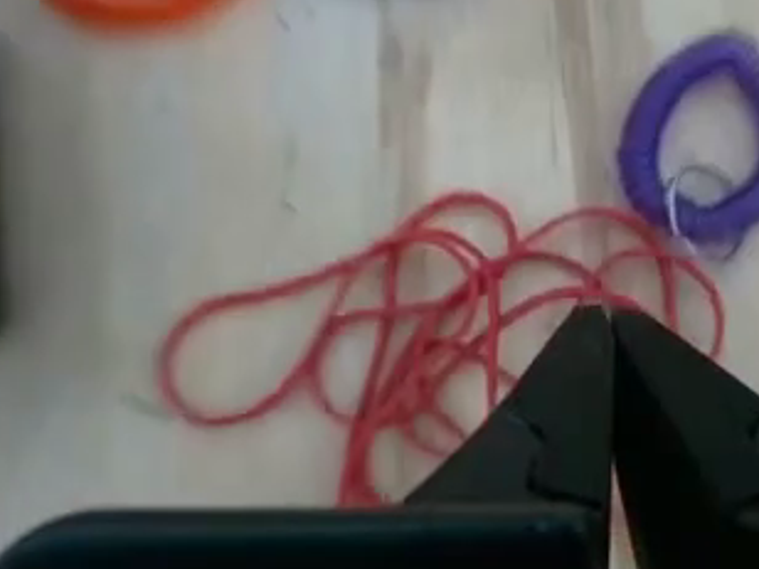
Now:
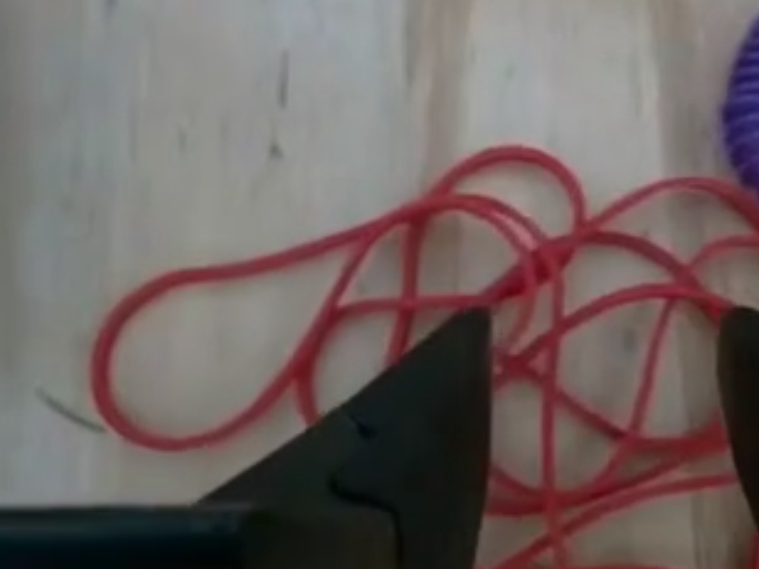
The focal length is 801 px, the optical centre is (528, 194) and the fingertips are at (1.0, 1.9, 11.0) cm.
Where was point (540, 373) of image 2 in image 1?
[485, 356]
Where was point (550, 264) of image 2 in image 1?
[490, 277]
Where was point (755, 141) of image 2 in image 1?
[643, 177]
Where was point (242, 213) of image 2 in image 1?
[263, 252]
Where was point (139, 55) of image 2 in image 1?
[184, 141]
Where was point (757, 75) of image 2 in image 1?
[644, 127]
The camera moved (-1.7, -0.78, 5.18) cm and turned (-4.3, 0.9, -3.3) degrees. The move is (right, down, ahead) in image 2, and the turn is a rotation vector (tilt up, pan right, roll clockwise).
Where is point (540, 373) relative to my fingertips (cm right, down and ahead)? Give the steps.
Match in image 1: (485, 356)
Lens distortion: small
Without the rotation = (485, 356) rotated by (4.3, -0.9, 3.3) degrees = (466, 291)
Parallax in y = 291 − 373 = -82 px
Pixels from centre = 291 − 194 = 97 px
Depth = (focal length × move down − pixels from centre × move ahead) / parallax = (801 × (-0.78) − 97 × 5.18) / (-82) = (-624.78 − 502.46) / (-82) = -1127.24 / (-82) = 13.7 cm
Right of the camera = (x − centre x) × depth / focal length = (540 − 528) × 13.7 / 801 = 0.2 cm
Down from the camera = (y − centre y) × depth / focal length = (373 − 194) × 13.7 / 801 = 3.1 cm
From the fingertips = (right, down, depth) − fingertips = (0.2, 3.1, 13.7) − (1.0, 1.9, 11.0) = (-0.8, 1.2, 2.7) cm
Would the fingertips close on that exact spot? no
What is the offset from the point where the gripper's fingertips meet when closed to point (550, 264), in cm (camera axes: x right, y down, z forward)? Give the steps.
Match in image 1: (490, 277)
Lens distortion: small
Without the rotation = (490, 277) rotated by (4.3, -0.9, 3.3) degrees = (475, 214)
Parallax in x = 475 − 550 = -75 px
Pixels from centre = 475 − 528 = -53 px
Depth = (focal length × move right − pixels from centre × move ahead) / parallax = (801 × (-1.7) − (-53) × 5.18) / (-75) = (-1361.7 − (-274.54)) / (-75) = -1087.16 / (-75) = 14.5 cm
Right of the camera = (x − centre x) × depth / focal length = (550 − 528) × 14.5 / 801 = 0.4 cm
Down from the camera = (y − centre y) × depth / focal length = (264 − 194) × 14.5 / 801 = 1.3 cm
From the fingertips = (right, down, depth) − fingertips = (0.4, 1.3, 14.5) − (1.0, 1.9, 11.0) = (-0.6, -0.6, 3.5) cm
Would the fingertips close on that exact spot? no
